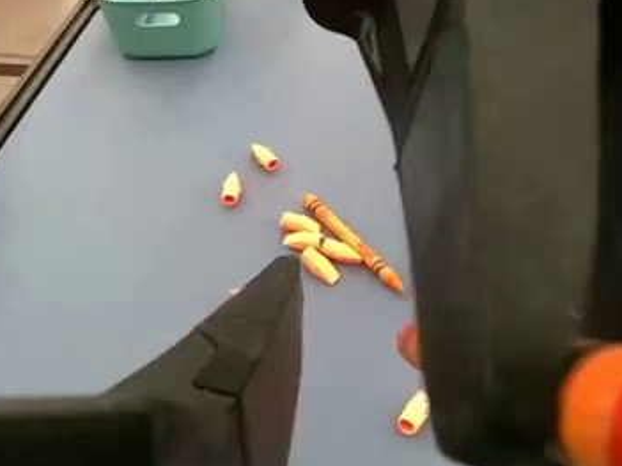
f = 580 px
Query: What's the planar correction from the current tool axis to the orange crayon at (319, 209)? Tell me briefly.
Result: Shift 0.3 in left and 3.4 in down.
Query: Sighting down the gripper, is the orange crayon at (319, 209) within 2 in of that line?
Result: no
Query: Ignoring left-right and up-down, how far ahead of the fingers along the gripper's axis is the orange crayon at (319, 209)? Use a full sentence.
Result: The orange crayon at (319, 209) lies ahead of the gripper tips, along the gripper axis, by 9.8 in.
